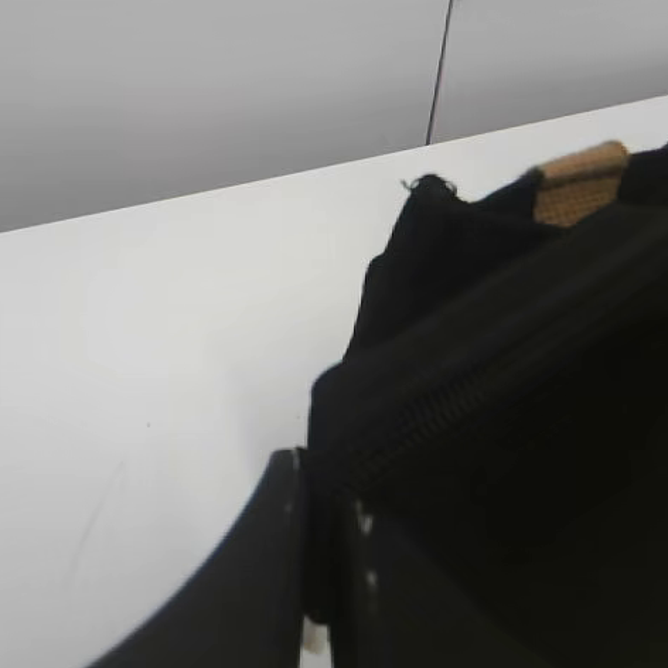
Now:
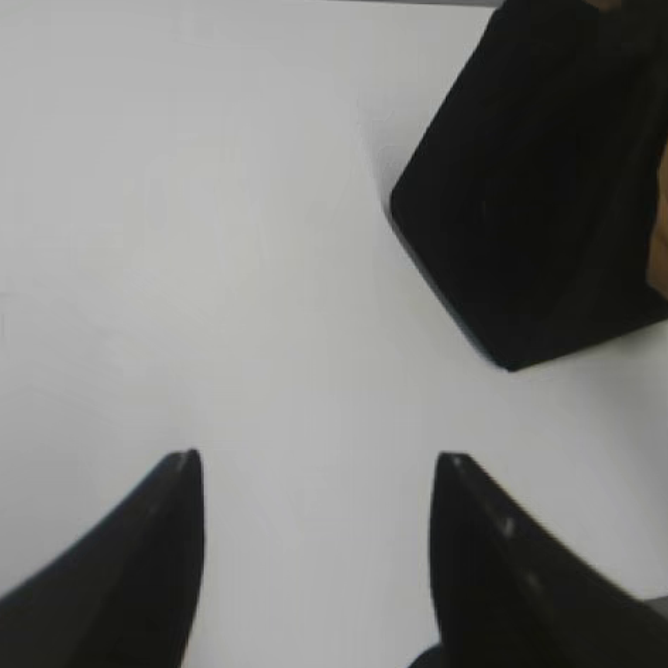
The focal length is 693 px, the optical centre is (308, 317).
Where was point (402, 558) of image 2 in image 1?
out of view
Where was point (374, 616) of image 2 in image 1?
out of view
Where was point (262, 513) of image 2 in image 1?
out of view
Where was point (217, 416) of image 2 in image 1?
out of view
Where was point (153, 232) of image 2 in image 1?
out of view
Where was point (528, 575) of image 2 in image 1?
on the gripper
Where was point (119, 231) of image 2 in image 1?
out of view
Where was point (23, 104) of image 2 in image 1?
out of view
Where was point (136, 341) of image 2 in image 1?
out of view
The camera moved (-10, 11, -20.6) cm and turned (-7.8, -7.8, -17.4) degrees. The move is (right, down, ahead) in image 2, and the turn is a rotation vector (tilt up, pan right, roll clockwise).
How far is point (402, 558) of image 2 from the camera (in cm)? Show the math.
Match in image 1: out of view, so can't triangulate
Depth ≈ 34.8 cm
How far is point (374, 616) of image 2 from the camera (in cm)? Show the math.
Match in image 1: out of view, so can't triangulate
Depth ≈ 33.0 cm
